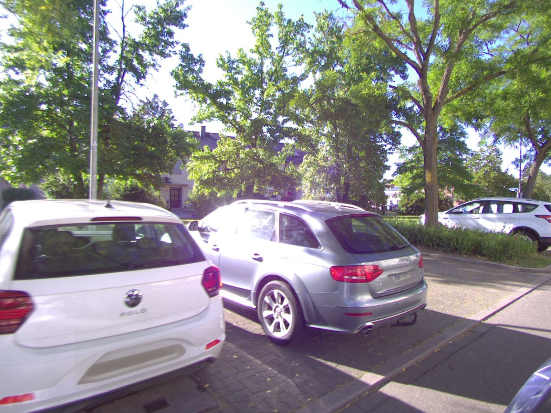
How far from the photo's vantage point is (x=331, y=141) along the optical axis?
24.2 meters

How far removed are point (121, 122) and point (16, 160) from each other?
496 centimetres

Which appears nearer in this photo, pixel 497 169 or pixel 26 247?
pixel 26 247

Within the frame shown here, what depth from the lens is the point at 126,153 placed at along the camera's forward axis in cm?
1556

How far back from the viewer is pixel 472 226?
1015cm

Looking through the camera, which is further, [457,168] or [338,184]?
[457,168]

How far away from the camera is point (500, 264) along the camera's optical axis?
8383mm

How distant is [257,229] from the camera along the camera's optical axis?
418cm

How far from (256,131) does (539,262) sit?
13.0 metres

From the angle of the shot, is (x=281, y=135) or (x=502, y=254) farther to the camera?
(x=281, y=135)

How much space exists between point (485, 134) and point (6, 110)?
30430mm

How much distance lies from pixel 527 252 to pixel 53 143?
52.6 ft

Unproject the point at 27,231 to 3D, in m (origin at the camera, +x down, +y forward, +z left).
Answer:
(0.15, 2.15, 1.58)

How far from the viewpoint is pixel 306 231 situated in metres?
3.73

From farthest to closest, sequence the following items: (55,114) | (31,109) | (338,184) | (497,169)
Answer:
(497,169)
(338,184)
(55,114)
(31,109)

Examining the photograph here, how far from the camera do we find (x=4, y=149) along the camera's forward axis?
11957 mm

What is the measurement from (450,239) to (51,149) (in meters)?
14.1

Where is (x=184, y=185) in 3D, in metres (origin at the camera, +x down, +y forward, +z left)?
(-2.19, 36.42, 9.77)

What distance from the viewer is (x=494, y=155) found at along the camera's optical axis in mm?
53354

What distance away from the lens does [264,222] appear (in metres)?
4.22

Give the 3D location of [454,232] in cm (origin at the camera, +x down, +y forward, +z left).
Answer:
(78, 1071, -555)

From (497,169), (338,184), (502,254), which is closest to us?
(502,254)

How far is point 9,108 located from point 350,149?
19.0 metres
